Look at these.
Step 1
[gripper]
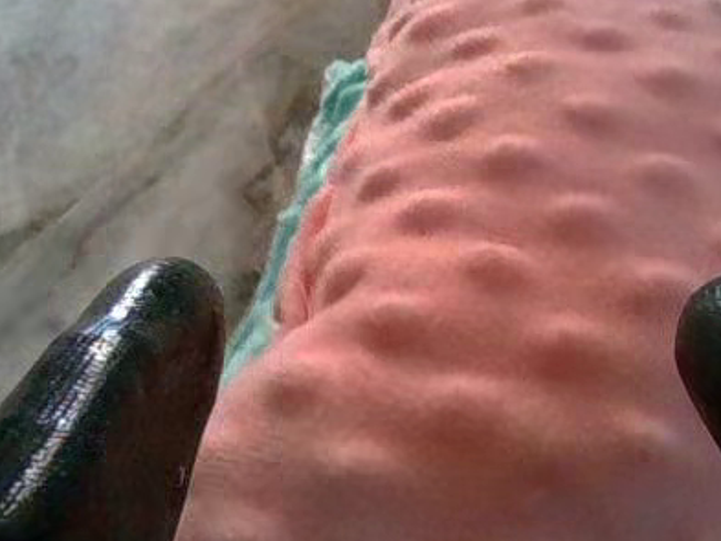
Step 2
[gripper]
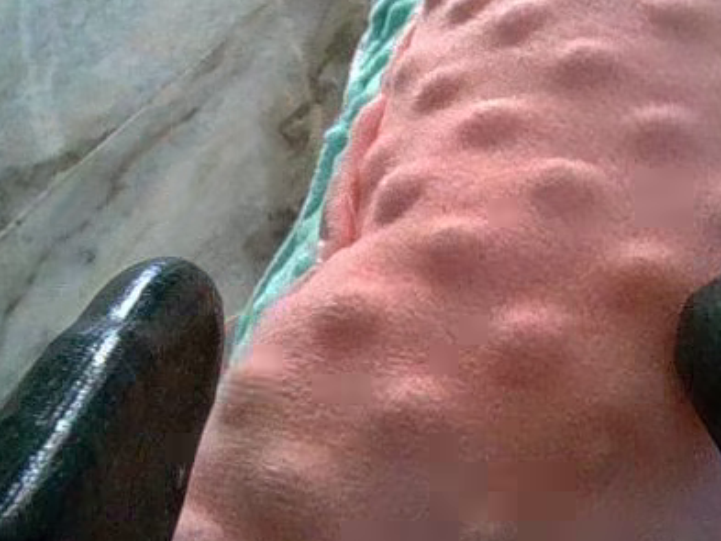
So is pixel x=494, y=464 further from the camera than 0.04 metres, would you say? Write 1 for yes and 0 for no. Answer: 1
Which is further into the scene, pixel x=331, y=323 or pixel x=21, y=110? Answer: Pixel x=21, y=110
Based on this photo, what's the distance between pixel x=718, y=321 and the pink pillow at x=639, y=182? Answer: Approx. 0.034 metres
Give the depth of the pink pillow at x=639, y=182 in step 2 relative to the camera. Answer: Approx. 0.114 metres
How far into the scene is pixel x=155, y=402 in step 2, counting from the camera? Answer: Approx. 0.078 metres
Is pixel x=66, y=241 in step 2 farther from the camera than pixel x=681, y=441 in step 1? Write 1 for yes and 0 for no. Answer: 1
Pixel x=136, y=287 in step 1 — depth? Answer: Approx. 0.090 metres
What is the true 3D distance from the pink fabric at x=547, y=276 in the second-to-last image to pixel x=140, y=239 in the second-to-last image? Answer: Approx. 0.516 metres
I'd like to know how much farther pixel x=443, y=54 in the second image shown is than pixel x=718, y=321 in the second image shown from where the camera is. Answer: Approx. 0.058 metres
